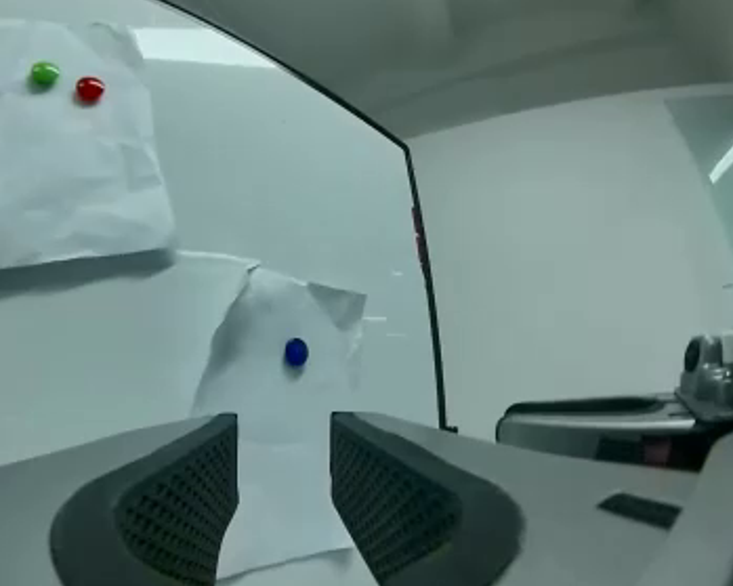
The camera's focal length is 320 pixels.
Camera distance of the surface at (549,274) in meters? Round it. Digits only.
1.34
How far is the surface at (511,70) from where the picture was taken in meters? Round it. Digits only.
1.58
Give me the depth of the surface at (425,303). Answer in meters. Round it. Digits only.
0.56
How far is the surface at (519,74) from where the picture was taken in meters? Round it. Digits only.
1.56
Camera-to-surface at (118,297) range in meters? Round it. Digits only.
0.21
